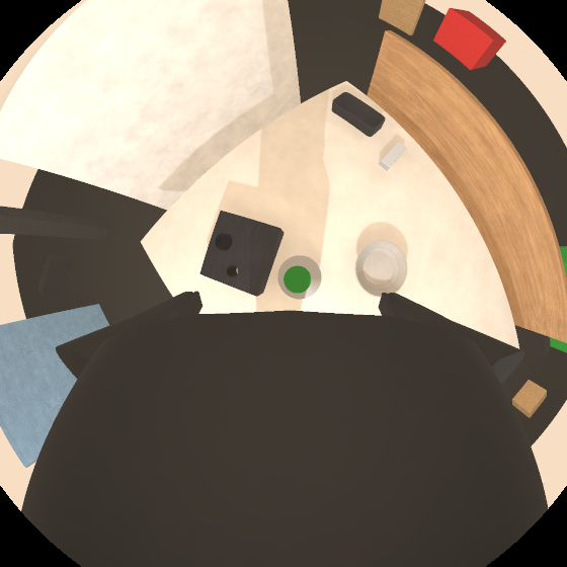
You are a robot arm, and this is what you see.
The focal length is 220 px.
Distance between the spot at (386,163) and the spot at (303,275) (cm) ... 30
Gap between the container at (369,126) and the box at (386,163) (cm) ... 5
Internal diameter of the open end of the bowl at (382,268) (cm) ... 10
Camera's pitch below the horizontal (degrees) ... 82
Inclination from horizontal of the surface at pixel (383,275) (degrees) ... 1
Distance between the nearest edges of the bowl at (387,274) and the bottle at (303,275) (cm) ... 6
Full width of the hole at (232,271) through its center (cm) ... 2
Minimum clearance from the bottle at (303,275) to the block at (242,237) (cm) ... 3
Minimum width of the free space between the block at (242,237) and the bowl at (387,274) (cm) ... 14
